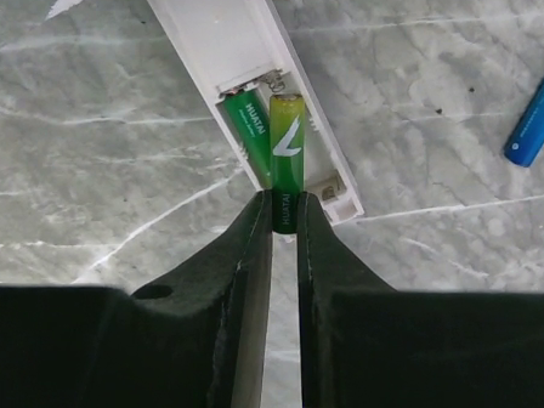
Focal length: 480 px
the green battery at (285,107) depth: 13.6 centimeters.
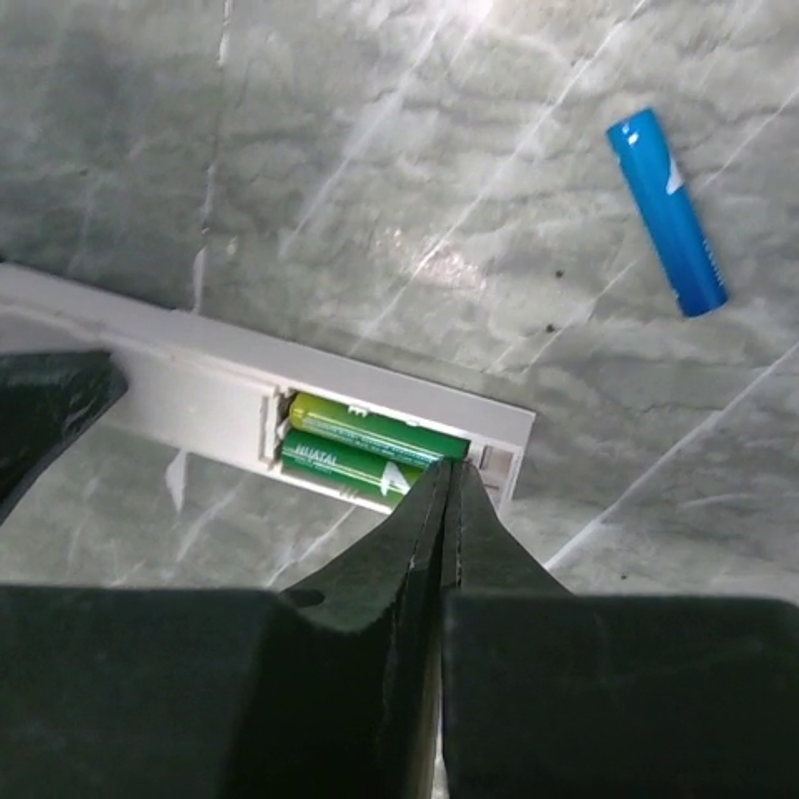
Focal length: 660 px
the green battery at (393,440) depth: 15.8 centimeters.
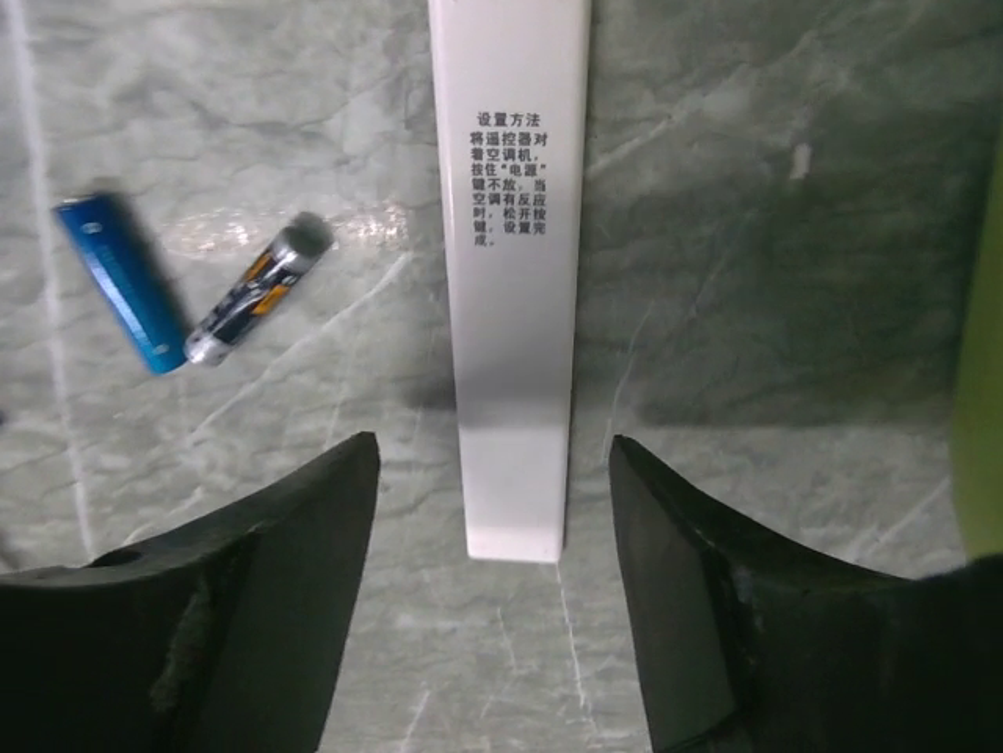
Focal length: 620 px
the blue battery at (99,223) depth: 13.4 centimeters.
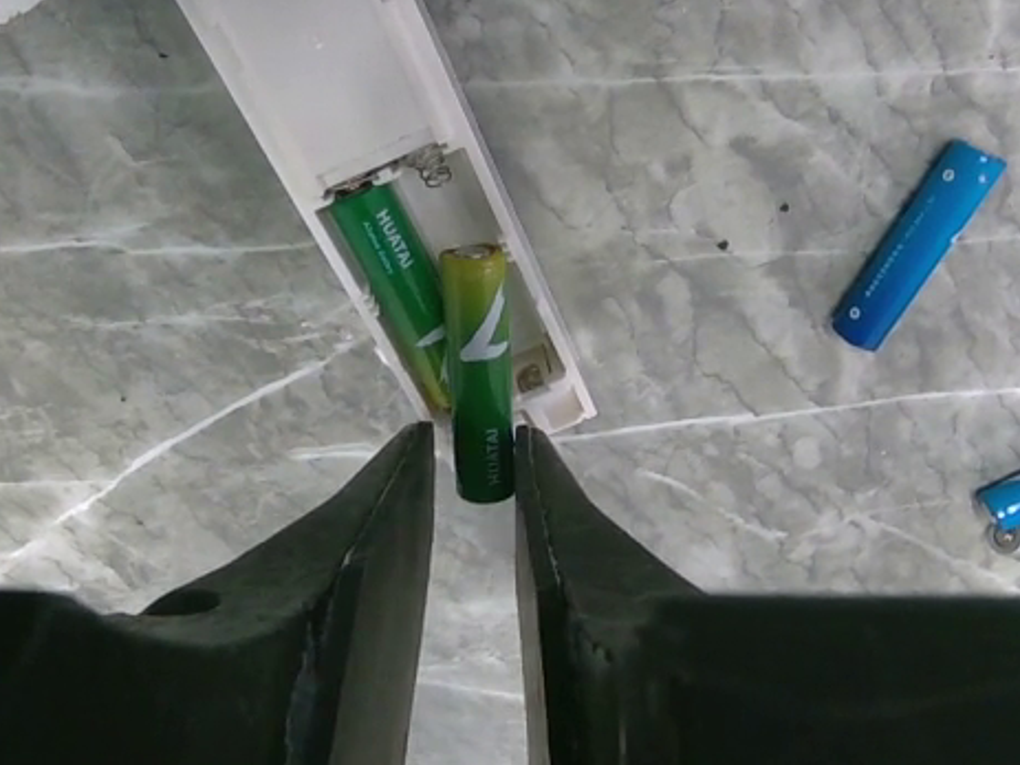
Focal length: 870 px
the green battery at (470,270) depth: 13.3 centimeters.
